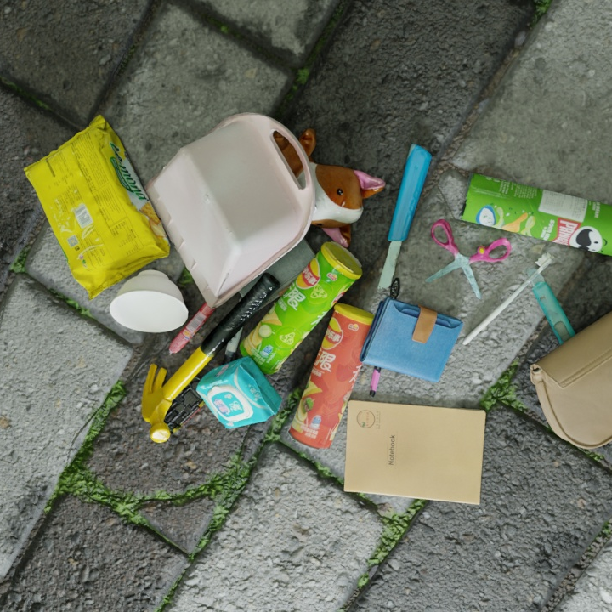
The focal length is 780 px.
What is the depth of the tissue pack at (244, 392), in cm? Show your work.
Edges: (217, 366), (258, 423)
True span across the line of sight ~ 10.5 cm
Span in the image = sqrt((258 - 217)**2 + (423 - 366)**2) = 70 px
Distance = focal length * true span / span in the image = 780 * 10.5 / 70 = 117.0 cm
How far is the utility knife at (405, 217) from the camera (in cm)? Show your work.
Edges: (422, 148), (381, 290)
True span across the line of sight ~ 21.9 cm
Span in the image = sqrt((422 - 381)**2 + (290 - 148)**2) = 148 px
Distance = focal length * true span / span in the image = 780 * 21.9 / 148 = 115.4 cm
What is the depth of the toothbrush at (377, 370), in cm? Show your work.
Edges: (396, 277), (369, 396)
True span across the line of sight ~ 18.3 cm
Span in the image = sqrt((396 - 369)**2 + (396 - 277)**2) = 122 px
Distance = focal length * true span / span in the image = 780 * 18.3 / 122 = 117.0 cm
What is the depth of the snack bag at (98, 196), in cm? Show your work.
Edges: (65, 142), (129, 275)
True span across the line of sight ~ 22.7 cm
Span in the image = sqrt((129 - 65)**2 + (275 - 142)**2) = 148 px
Distance = focal length * true span / span in the image = 780 * 22.7 / 148 = 119.6 cm
